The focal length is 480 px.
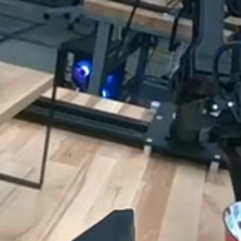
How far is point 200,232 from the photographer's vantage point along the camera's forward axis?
0.568 m

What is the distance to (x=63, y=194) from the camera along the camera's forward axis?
1.987ft

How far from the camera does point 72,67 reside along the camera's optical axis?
277.4 cm

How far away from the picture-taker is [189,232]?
1.853 ft

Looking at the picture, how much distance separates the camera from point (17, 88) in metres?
0.495

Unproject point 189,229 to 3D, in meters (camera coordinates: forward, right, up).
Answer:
(0.572, 0.084, -0.132)

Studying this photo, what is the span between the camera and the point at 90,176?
0.657 meters

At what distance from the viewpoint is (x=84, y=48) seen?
2.763m

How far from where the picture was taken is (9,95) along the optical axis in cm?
47.1

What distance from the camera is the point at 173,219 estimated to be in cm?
58.7

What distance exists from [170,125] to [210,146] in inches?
2.96

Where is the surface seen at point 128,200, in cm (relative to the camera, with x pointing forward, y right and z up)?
(61.4, 1.2, -10.2)

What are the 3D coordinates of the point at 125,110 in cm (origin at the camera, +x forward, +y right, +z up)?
(90.3, 1.2, 1.7)
